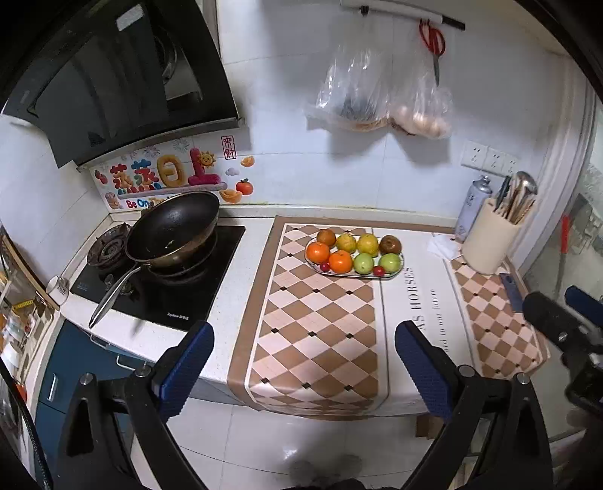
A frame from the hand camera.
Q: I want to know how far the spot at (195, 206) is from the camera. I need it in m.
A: 0.670 metres
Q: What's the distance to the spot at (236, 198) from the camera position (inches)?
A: 30.6 inches
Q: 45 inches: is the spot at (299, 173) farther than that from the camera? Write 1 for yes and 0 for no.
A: 0
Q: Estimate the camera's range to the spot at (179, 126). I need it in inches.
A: 19.9 inches
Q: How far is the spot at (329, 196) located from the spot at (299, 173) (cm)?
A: 12.9 centimetres
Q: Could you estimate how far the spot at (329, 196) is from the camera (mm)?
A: 737 millimetres
